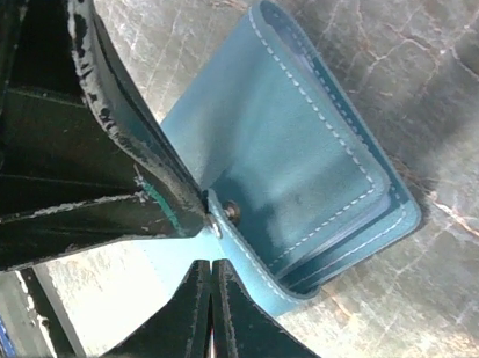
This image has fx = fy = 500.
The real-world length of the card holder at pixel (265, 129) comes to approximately 3.1 inches.
